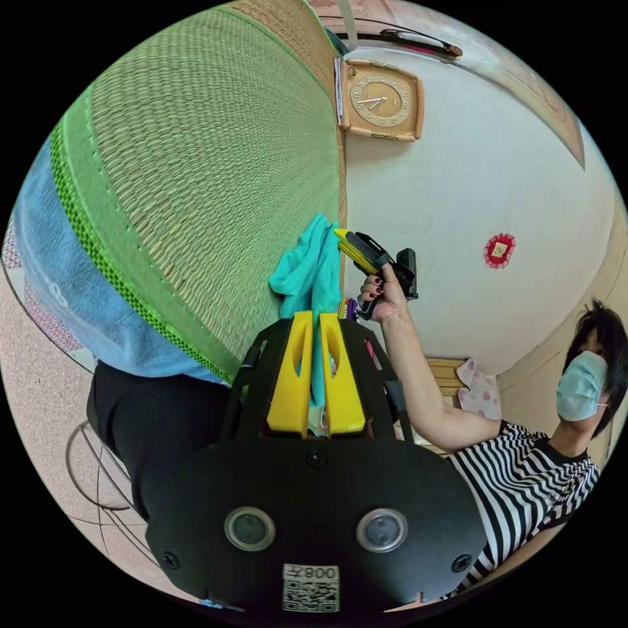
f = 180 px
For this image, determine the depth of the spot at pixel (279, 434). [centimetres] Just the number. 6.1
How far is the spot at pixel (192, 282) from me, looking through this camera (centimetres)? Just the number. 9.1
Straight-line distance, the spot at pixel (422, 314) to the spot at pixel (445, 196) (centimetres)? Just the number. 109.7
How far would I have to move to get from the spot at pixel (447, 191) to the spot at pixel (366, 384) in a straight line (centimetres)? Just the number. 119.4
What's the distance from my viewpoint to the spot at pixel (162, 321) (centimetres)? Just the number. 7.3
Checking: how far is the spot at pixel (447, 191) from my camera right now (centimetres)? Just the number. 71.0
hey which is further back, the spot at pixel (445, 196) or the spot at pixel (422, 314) spot at pixel (422, 314)
